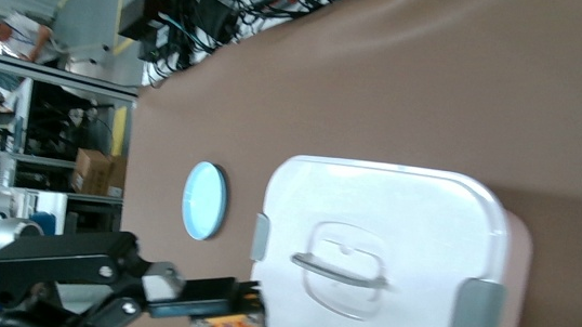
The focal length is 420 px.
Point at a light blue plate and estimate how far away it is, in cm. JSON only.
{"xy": [203, 207], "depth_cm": 101.3}
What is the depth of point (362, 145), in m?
0.67
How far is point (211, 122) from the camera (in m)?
1.05
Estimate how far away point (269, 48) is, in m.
0.89
